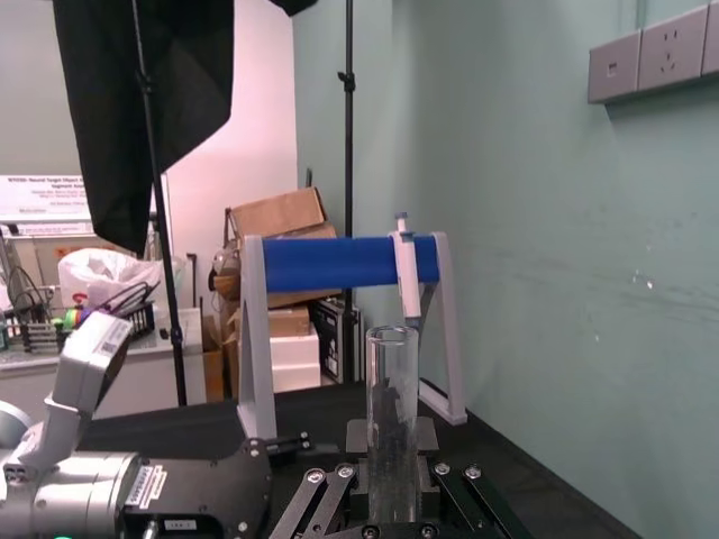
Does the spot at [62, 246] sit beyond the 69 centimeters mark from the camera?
yes
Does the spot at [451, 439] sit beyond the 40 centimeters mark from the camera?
yes
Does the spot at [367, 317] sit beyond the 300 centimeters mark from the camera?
no
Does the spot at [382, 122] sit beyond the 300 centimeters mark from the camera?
no
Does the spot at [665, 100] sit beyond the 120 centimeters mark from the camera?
no
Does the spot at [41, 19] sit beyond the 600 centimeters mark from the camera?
no
